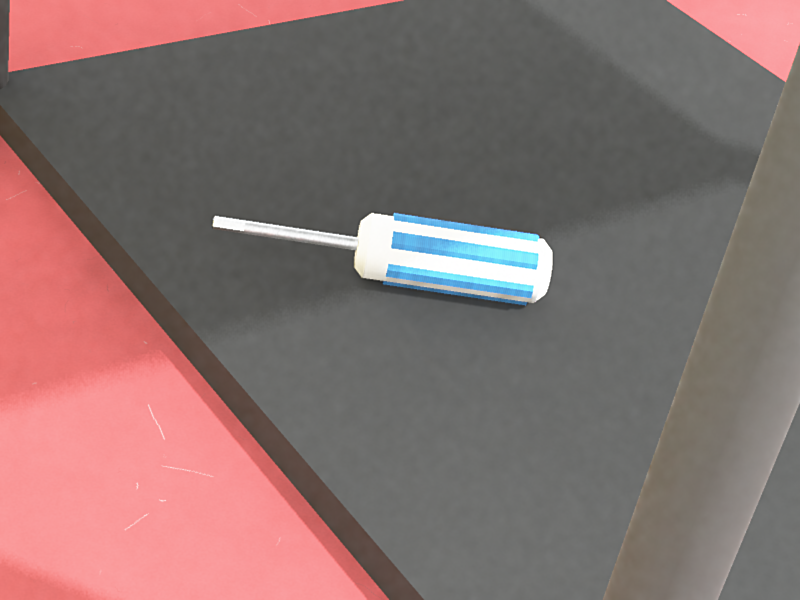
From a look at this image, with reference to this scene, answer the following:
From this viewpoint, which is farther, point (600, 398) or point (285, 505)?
point (600, 398)

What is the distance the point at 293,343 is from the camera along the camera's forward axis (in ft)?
1.60

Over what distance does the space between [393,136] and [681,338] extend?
5.41 inches

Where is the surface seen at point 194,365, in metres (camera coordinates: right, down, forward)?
(-0.063, 0.020, 0.492)

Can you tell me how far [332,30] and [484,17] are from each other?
0.233 feet

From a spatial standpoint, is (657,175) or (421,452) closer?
(421,452)

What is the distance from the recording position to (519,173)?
1.927 feet

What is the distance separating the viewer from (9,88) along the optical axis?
576 mm

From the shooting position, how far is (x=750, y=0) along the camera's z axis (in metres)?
0.77

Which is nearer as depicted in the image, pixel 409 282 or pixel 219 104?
pixel 409 282

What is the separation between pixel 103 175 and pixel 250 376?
0.11 meters

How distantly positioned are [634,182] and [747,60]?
0.13 meters

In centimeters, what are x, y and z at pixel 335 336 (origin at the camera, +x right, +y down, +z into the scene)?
(-2.0, 1.1, 49.5)

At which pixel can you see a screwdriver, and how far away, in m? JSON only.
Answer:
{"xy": [432, 255], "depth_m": 0.508}

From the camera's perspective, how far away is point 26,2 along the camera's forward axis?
2.141 ft

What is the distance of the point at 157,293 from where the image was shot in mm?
500

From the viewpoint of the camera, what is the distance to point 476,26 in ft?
2.21

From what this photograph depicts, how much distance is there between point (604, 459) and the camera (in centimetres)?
47.0
